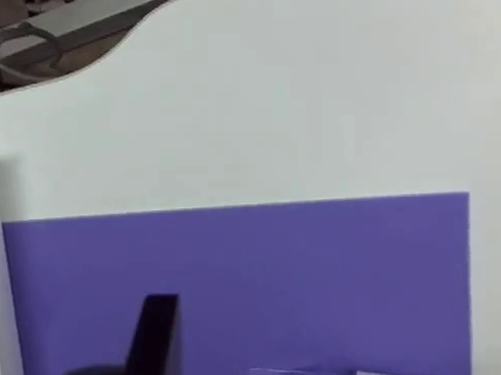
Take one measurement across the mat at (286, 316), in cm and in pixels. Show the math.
True size ≈ 31.7 cm
Edges: (20, 334), (469, 305)
Apparent size = √((469 − 20)² + (334 − 305)²) = 450 px
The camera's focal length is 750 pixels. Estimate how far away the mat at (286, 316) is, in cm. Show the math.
Distance = focal length × true size / apparent size = 750 × 31.7 / 450 = 52.8 cm
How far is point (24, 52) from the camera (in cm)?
112.5
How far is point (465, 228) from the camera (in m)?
0.503
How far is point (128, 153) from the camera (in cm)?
49.5
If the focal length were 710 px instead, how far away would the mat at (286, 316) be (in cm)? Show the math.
Distance = focal length × true size / apparent size = 710 × 31.7 / 450 = 50.0 cm
